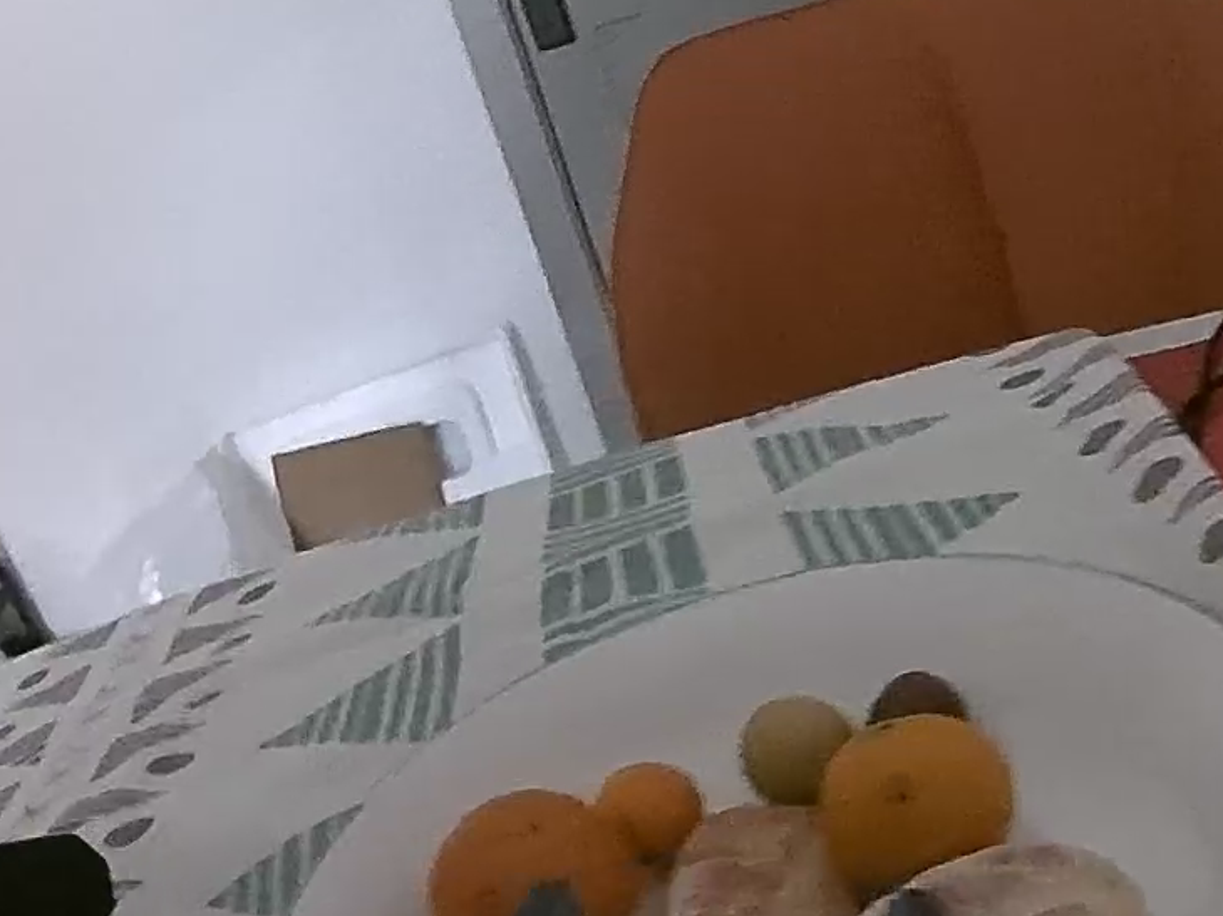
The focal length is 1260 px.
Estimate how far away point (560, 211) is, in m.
1.614
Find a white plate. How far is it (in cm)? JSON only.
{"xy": [1158, 742], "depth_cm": 23.4}
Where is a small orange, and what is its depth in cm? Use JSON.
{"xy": [917, 794], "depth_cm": 23.0}
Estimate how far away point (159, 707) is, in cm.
44.9
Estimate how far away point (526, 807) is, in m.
0.253
